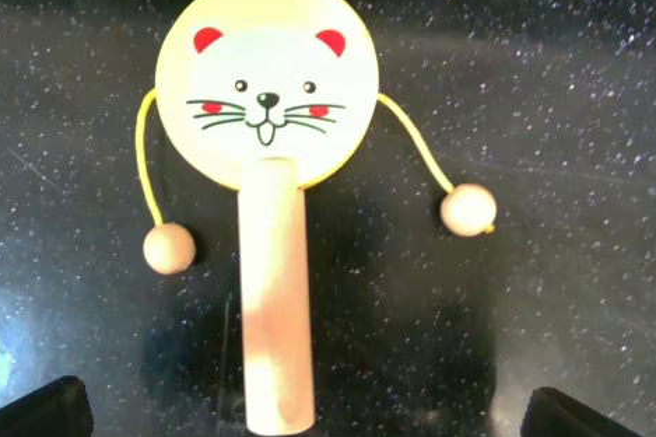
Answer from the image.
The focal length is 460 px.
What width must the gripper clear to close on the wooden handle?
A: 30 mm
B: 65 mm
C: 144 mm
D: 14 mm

D

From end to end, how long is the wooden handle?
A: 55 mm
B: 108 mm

A

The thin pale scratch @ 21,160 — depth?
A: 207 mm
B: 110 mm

B

